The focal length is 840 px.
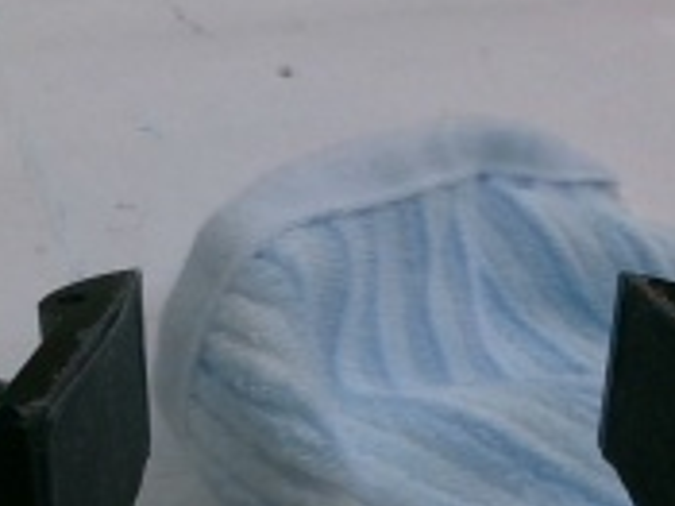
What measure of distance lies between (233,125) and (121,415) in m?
0.178

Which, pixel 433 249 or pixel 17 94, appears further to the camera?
pixel 17 94

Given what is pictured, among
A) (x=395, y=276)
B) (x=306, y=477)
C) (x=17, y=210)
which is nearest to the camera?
(x=306, y=477)

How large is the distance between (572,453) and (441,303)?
41 mm

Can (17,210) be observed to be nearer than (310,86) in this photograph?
Yes

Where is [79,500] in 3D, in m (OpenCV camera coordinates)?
(-0.023, 0.022, 0.074)

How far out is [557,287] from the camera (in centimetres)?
19.6

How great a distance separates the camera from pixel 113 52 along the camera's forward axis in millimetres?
271

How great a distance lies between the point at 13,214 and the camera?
20.8 centimetres

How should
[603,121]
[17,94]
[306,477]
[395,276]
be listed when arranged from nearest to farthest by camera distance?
[306,477]
[395,276]
[17,94]
[603,121]

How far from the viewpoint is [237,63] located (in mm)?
281

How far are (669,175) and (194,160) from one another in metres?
0.158

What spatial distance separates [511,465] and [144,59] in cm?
17.8

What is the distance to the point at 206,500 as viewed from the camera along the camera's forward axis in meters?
0.161

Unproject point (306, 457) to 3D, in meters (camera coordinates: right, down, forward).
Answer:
(-0.005, 0.030, 0.122)

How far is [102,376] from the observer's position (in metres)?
0.081

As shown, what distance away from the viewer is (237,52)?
28.7 centimetres

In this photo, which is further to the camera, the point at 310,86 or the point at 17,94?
the point at 310,86

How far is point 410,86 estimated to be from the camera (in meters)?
0.293

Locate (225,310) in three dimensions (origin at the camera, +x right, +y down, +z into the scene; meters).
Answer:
(-0.019, 0.010, 0.143)

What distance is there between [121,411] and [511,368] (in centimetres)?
11.4

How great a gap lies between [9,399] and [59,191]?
15.7 centimetres

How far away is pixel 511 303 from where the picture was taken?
19.2 cm
